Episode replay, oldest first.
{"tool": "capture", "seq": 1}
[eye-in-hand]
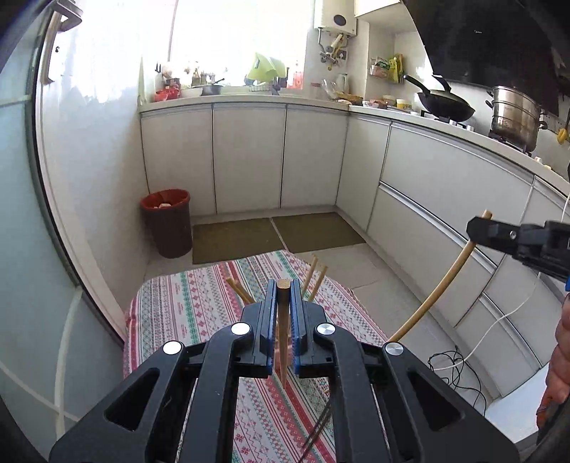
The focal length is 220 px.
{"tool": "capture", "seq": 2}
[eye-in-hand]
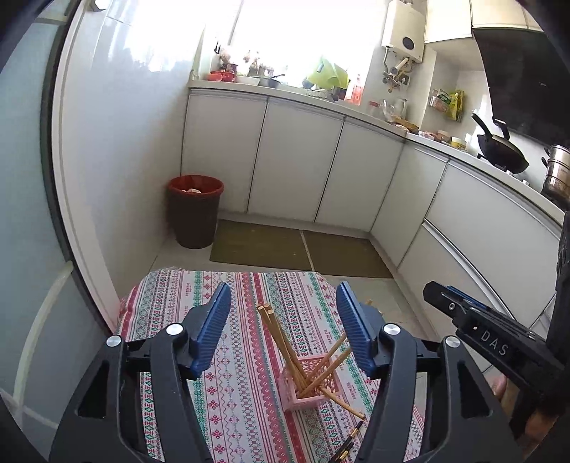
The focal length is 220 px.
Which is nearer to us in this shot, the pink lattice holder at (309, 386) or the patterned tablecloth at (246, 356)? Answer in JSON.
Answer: {"answer": "pink lattice holder"}
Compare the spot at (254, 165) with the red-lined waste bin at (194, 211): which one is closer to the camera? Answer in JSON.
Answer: {"answer": "red-lined waste bin at (194, 211)"}
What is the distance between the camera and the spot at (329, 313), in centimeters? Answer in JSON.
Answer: {"answer_cm": 52.4}
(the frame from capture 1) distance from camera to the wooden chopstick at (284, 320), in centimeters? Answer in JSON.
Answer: {"answer_cm": 12.5}
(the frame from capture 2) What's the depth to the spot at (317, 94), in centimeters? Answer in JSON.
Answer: {"answer_cm": 131.9}
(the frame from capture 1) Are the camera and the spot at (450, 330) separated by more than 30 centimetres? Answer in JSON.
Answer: {"answer": true}
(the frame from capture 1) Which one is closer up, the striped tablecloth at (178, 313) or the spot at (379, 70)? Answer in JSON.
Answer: {"answer": "striped tablecloth at (178, 313)"}
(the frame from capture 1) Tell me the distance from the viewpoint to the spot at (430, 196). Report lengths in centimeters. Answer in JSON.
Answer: {"answer_cm": 74.8}
